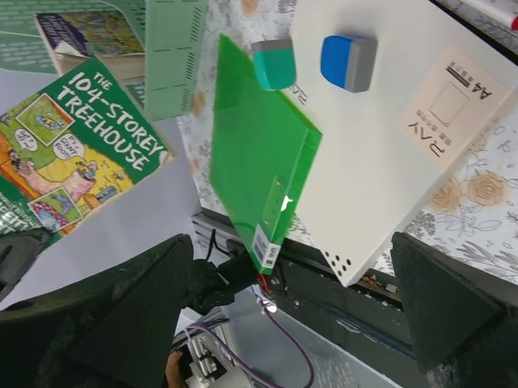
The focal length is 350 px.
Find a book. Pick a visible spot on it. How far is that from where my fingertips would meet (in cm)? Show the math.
Where the fingertips would meet: pixel (291, 240), depth ≈ 14.9 cm
Book: pixel (71, 148), depth ≈ 35.5 cm
Forward = object depth − fingertip depth = 35.5 − 14.9 = 20.6 cm
Right of the fingertips ≈ -22.6 cm
Down from the fingertips ≈ -6.8 cm
Total distance = √(forward² + right² + down²) = √(20.6² + (-22.6)² + (-6.8)²) = 31.3 cm
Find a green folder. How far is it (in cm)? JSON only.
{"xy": [267, 140], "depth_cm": 48.5}
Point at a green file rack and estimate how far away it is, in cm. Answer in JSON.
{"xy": [166, 20], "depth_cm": 49.5}
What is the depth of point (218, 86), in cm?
56.6
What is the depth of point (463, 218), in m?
0.303
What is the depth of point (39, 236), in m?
0.359
